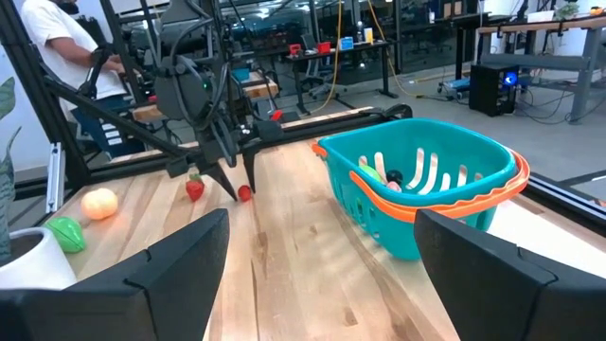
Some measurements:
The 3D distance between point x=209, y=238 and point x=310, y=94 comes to 5.1 metres.
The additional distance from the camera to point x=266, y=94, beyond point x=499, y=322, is 1.6 metres.
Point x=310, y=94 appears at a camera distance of 5.0 metres.
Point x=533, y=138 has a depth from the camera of 2.6 metres.
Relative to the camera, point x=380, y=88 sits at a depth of 5.2 metres.
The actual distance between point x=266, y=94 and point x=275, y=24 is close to 3.1 metres.
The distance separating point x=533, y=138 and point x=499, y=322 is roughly 3.2 metres.
